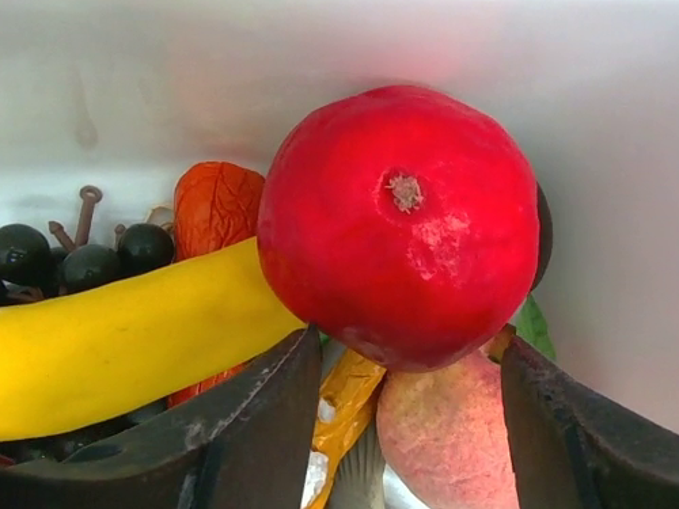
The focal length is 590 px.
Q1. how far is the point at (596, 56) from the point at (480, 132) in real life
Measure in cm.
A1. 3.3

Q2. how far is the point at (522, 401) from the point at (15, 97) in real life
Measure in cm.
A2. 14.0

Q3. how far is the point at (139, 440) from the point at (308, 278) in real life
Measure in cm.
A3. 5.4

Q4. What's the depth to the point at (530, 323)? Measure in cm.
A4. 20.6

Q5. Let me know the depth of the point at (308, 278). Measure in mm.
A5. 131

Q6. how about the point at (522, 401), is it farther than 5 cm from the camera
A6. yes

